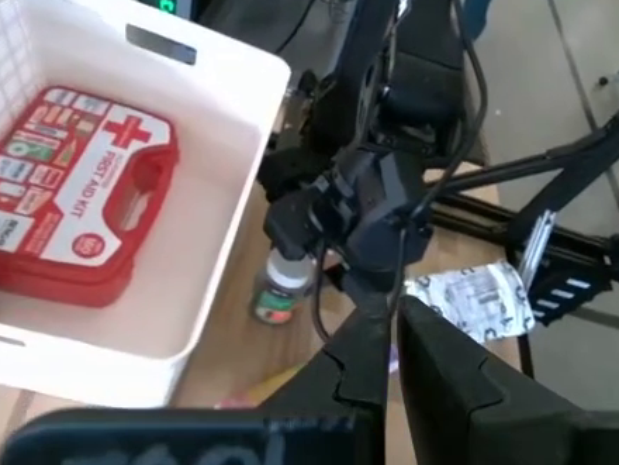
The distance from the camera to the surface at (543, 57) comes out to 3.37 m.
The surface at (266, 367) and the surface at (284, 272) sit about 0.13 m from each other.
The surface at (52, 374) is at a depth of 0.39 m.
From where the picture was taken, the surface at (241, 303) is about 0.59 m away.
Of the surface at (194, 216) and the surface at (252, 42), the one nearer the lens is the surface at (194, 216).
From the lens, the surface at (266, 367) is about 0.55 m away.
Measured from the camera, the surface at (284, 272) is 0.50 m away.
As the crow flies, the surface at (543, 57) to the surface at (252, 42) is 2.41 m.
